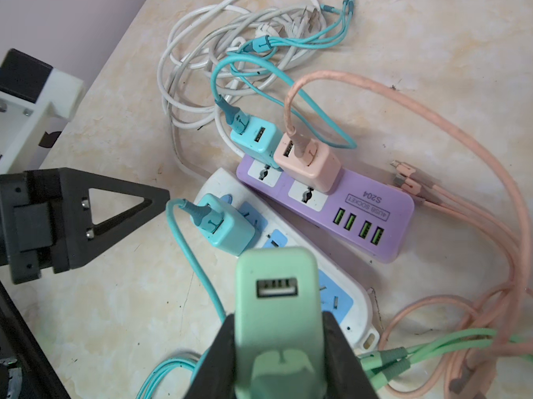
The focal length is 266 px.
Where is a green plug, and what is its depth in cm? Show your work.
Pixel: (277, 278)
Edge pixels: (234, 335), (323, 335)
Apparent span = 323 − 234 = 89 px
Physical span ≈ 2.5 cm
Distance from the camera = focal length × physical span ÷ apparent span = 266 × 2.5 ÷ 89 = 7.5 cm
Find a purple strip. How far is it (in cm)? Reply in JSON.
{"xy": [362, 213], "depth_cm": 20.4}
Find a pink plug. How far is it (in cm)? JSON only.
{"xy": [307, 164], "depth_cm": 18.1}
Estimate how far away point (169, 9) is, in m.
0.498
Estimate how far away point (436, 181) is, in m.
0.221
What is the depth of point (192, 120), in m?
0.365
